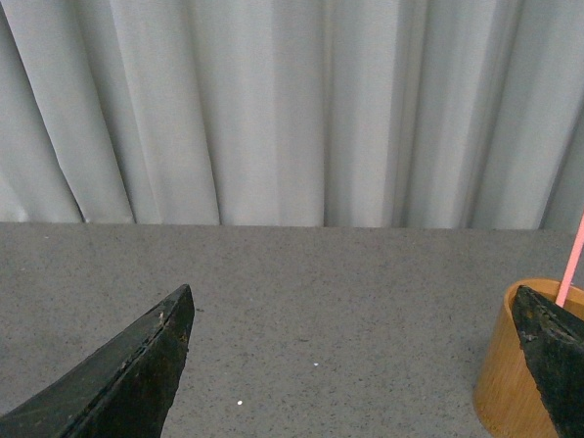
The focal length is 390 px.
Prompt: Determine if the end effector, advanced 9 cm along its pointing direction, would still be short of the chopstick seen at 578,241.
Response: Yep.

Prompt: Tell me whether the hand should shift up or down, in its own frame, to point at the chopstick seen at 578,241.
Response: Down.

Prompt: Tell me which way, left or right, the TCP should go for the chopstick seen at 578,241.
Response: right

